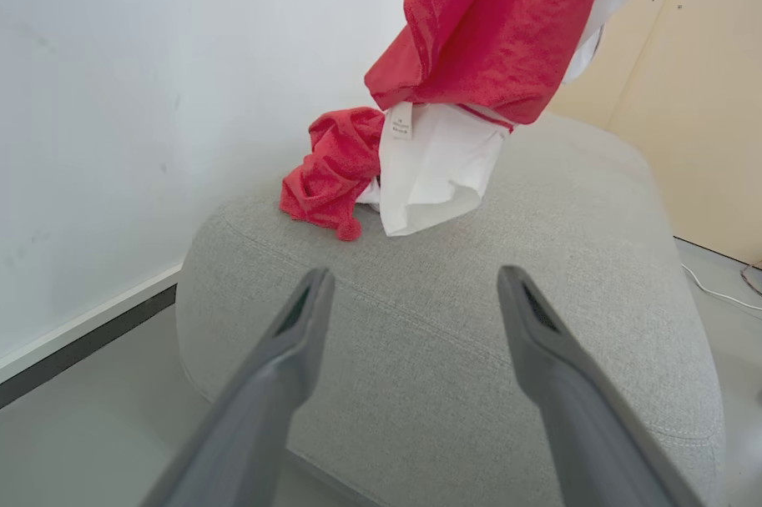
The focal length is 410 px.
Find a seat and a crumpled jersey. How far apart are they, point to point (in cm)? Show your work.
Seat: pixel (456, 345), depth ≈ 34.4 cm
Crumpled jersey: pixel (326, 173), depth ≈ 37.5 cm
Difference across the image ≈ 19.0 cm
Depth difference = 37.5 − 34.4 = 3.1 cm
Distance = √(difference across the image² + depth difference²) = √(19.0² + 3.1²) = 19.3 cm
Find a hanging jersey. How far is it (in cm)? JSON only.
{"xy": [489, 37], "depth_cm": 24.7}
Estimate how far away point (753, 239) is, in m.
1.430
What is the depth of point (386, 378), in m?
0.354
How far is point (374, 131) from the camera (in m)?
0.379
